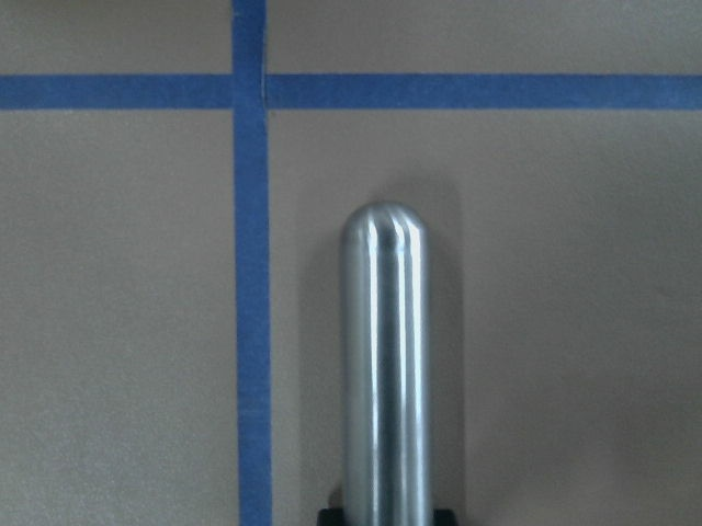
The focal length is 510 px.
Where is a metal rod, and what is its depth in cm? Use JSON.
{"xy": [384, 243], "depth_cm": 13.3}
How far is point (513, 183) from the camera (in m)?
0.147
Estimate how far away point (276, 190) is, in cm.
14.7
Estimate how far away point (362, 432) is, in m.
0.136
